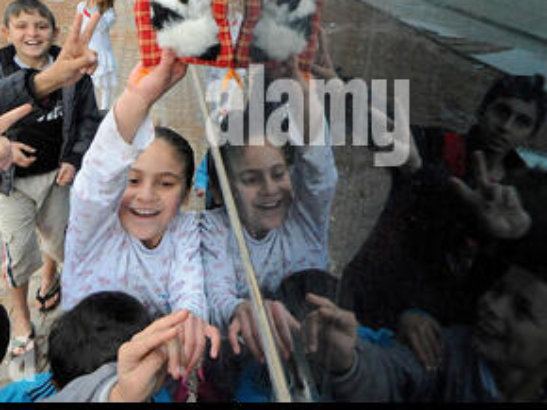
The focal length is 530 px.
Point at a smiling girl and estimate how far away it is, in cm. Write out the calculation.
Position in the image: (138, 214)
Opposite edges: (131, 74), (187, 365)
Size in the image = √((187 - 131)² + (365 - 74)²) = 296 px
Physical size ≈ 77.8 cm
Distance = focal length · physical size / size in the image = 530 · 77.8 / 296 = 139.3 cm
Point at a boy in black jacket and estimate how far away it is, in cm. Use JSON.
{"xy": [36, 161], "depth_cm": 190.3}
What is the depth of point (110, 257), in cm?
138.4
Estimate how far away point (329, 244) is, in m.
1.388
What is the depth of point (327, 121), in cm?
135.6
